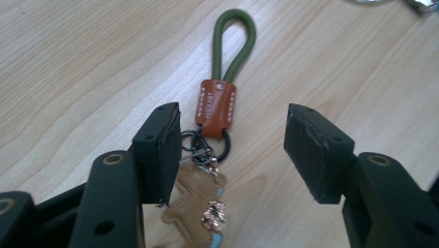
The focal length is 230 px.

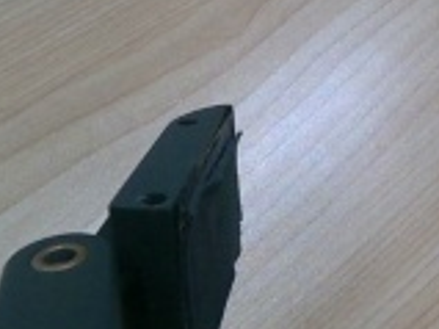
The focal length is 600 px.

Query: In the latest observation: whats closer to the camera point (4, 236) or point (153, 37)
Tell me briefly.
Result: Point (4, 236), it seems.
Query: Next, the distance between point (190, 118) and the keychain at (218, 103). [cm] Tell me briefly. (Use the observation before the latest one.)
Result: About 2.4 cm apart.
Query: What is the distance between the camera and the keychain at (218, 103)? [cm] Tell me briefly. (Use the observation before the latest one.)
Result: Around 15.6 cm.
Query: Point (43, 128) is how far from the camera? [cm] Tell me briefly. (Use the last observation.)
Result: The camera is 19.7 cm from point (43, 128).
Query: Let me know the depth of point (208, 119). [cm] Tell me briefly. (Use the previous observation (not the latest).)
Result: That's 15.5 cm.
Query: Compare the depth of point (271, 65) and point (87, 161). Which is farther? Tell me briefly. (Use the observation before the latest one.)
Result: Looks like point (271, 65).
